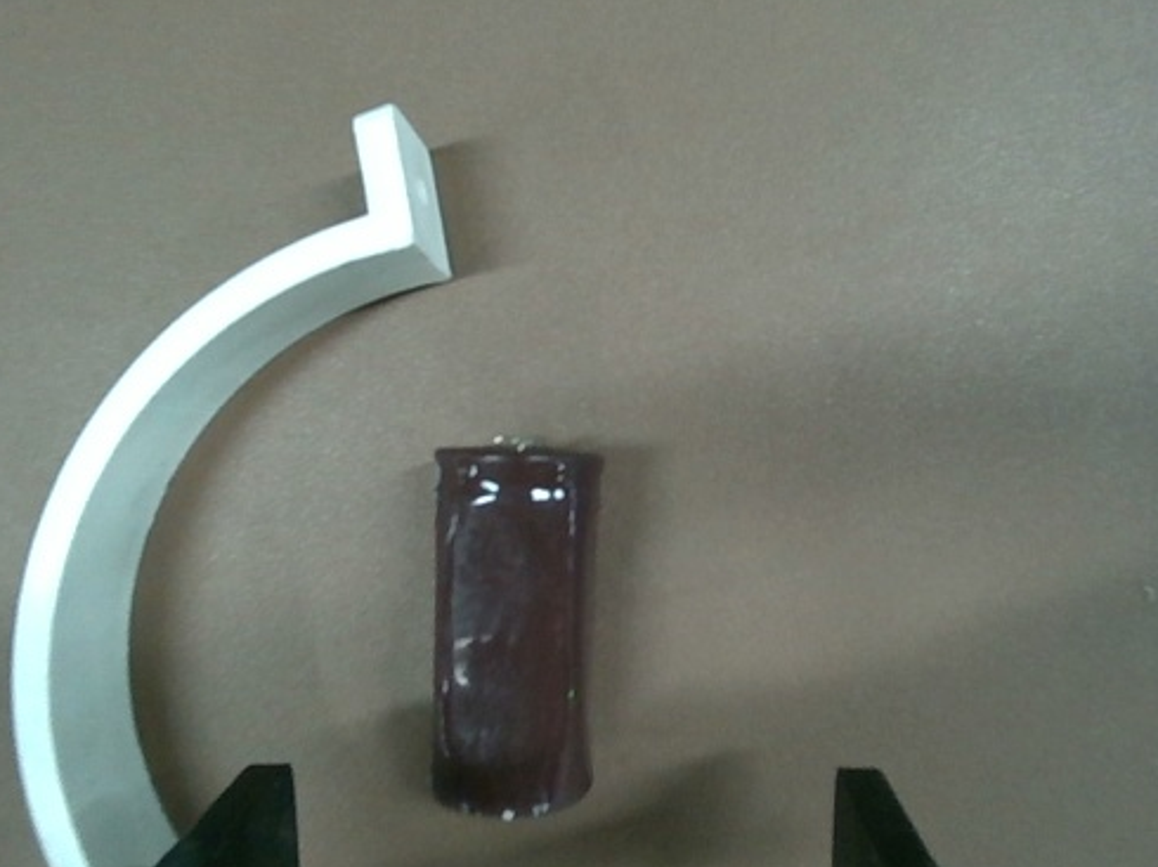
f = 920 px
For the capacitor, is its width over 4.9 cm? -> Nope.
What is the longest measurement of the capacitor? Round it. -> 6 cm.
how far apart the capacitor located at (516, 627) and the white bracket located at (119, 558)
Round it. -> 8 cm.
